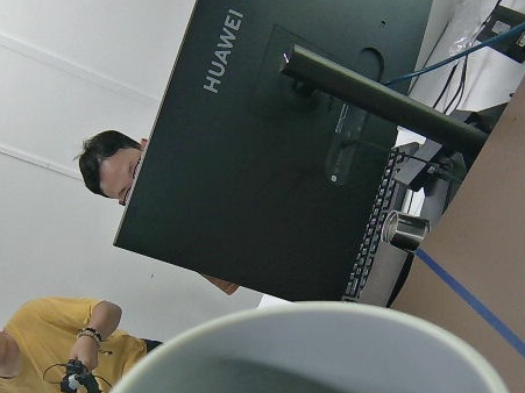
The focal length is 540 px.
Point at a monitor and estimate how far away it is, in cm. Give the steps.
Position in the image: (254, 191)
Opposite edges: (170, 80), (387, 153)
Apparent size = √((387 - 170)² + (153 - 80)²) = 229 px
True size ≈ 31.4 cm
Distance = focal length × true size / apparent size = 540 × 31.4 / 229 = 74.0 cm
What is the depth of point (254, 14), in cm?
67.5
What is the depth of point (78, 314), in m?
1.877
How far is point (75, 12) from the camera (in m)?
2.157
